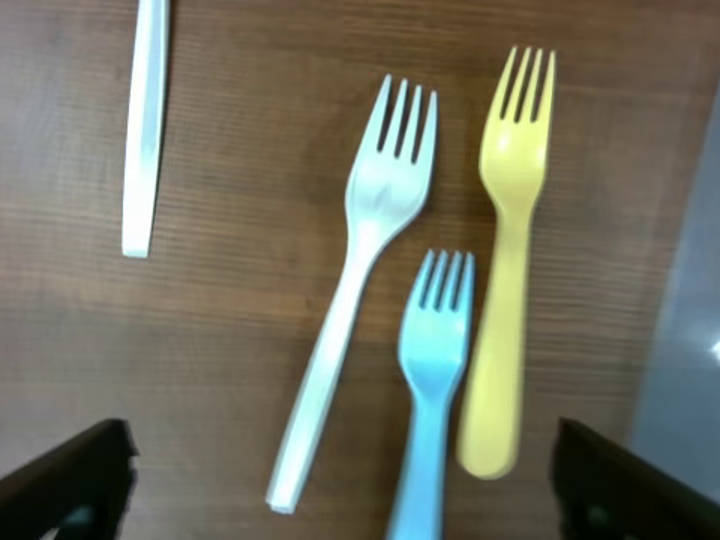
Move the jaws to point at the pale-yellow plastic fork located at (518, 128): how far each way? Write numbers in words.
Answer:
Right six centimetres and up four centimetres
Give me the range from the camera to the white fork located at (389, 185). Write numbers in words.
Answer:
Seventeen centimetres
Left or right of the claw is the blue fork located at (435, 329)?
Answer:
Right
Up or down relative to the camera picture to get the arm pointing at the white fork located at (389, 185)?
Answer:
Up
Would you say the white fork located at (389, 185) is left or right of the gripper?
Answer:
Right
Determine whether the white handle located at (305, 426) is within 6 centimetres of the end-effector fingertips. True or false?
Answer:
False
